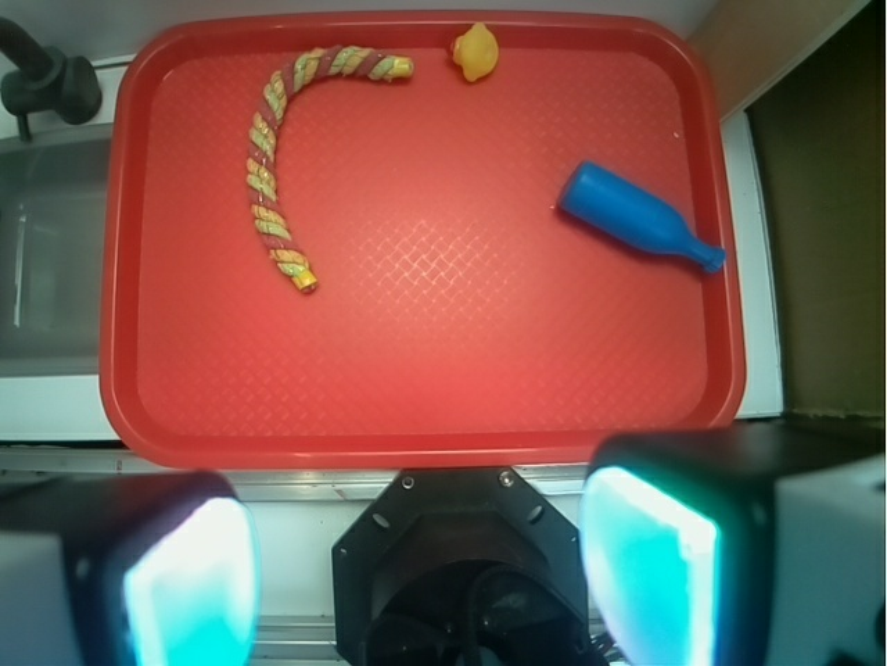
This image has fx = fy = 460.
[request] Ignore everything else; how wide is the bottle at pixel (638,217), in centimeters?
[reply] 3.4 centimeters or so.
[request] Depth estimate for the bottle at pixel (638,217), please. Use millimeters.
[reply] Looks like 279 millimeters.
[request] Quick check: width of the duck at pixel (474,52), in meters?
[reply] The duck at pixel (474,52): about 0.031 meters.
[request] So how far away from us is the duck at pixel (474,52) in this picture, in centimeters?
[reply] Its depth is about 29.3 centimeters.
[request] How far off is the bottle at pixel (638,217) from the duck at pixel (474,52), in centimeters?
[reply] approx 15.1 centimeters
